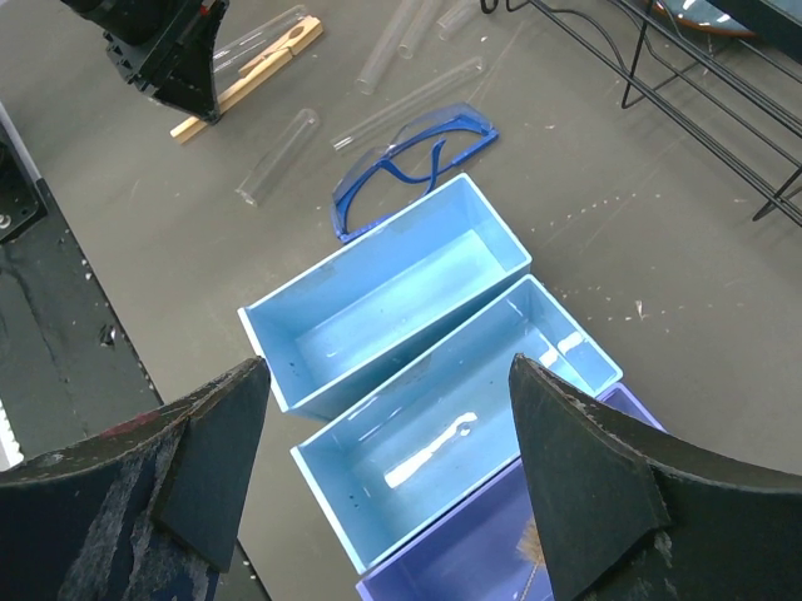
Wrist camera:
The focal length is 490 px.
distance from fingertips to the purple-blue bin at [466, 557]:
21 cm
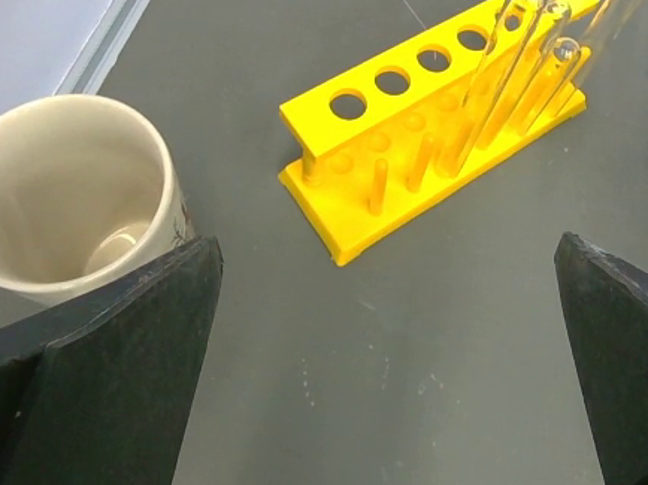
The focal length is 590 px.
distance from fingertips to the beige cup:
23 cm
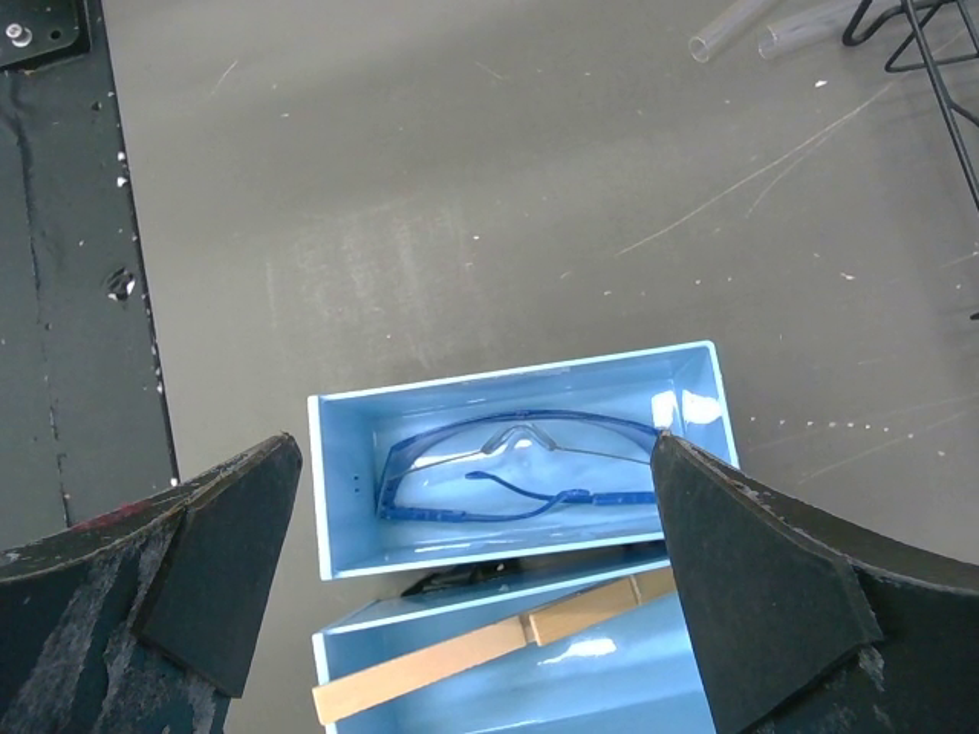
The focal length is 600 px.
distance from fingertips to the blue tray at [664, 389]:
18 cm
